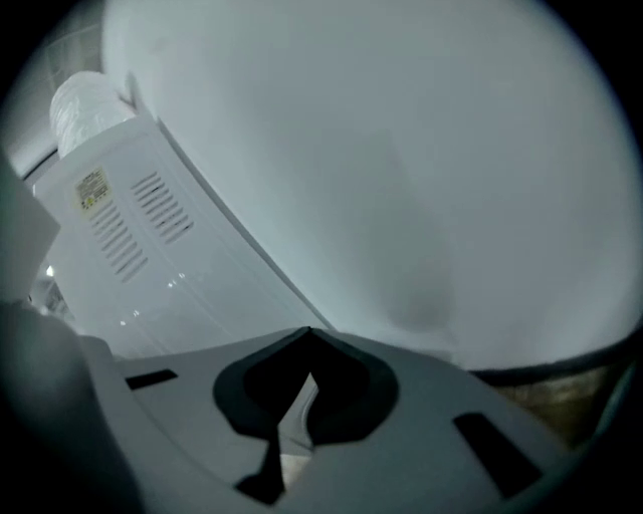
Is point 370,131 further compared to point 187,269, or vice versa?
point 187,269

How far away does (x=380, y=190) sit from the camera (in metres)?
0.086

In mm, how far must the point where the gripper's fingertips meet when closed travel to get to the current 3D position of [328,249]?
74

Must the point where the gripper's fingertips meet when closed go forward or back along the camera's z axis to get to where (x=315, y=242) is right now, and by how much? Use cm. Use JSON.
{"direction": "forward", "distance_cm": 4.3}

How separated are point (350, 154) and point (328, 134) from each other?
0.019 metres

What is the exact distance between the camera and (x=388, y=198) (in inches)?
3.42

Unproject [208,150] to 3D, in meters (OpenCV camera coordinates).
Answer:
(-0.129, -0.126, 0.133)

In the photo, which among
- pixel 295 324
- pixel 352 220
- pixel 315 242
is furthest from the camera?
pixel 295 324

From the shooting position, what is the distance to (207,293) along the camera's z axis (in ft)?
0.567

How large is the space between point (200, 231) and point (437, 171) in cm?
25.6

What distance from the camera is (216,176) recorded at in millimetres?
160

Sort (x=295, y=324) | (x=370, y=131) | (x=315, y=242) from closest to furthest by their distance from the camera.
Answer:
1. (x=370, y=131)
2. (x=315, y=242)
3. (x=295, y=324)

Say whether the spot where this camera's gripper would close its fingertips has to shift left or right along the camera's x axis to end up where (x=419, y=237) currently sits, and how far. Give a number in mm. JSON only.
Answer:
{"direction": "right", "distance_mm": 76}

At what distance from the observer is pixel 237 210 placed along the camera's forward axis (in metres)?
0.186

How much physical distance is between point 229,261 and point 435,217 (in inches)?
9.24

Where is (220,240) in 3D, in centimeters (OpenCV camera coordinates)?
(-14.0, -2.4, 19.6)

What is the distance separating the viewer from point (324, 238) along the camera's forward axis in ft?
0.456

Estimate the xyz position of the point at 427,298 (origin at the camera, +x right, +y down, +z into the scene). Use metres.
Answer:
(0.101, 0.038, 0.120)

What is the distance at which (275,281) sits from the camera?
0.238 m

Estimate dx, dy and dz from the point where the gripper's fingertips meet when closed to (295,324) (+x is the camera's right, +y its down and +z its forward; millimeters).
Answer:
(-31, 62, 137)

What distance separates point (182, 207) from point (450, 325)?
364mm

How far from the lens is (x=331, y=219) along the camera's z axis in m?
0.121

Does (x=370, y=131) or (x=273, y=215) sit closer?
(x=370, y=131)

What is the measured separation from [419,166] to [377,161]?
0.078 ft

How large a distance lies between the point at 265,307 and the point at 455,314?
0.785 ft

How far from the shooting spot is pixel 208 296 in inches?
6.80

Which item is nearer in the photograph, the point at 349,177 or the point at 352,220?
the point at 349,177
